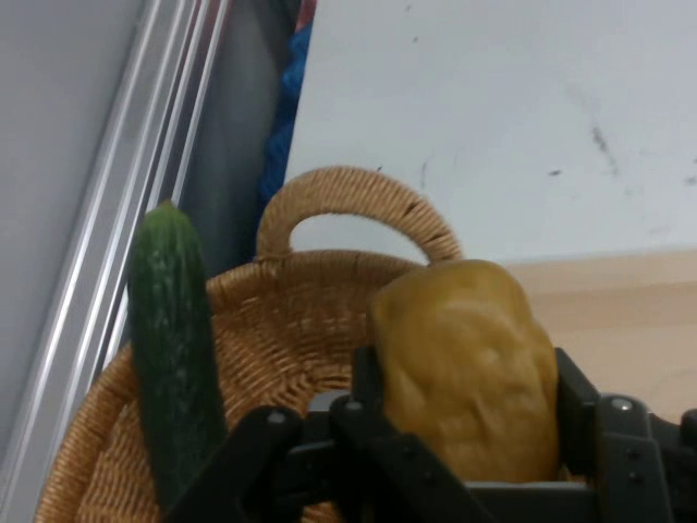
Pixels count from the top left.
The distance from the camera to point (582, 342) exceeds that to the fruit at (467, 372) by 215 mm.
When the cucumber at (175, 349) and point (62, 136) are compared by camera distance, the farther is point (62, 136).
Point (332, 244) sits 436 mm from the camera.
The camera is separated from point (335, 363) by 374 mm.
Measured from the camera, point (216, 136) is 713 mm away.
The vector from the fruit at (467, 372) to point (216, 136) has a length of 609 mm.
Of point (310, 158) and point (212, 336), the one farther from the camera is point (310, 158).
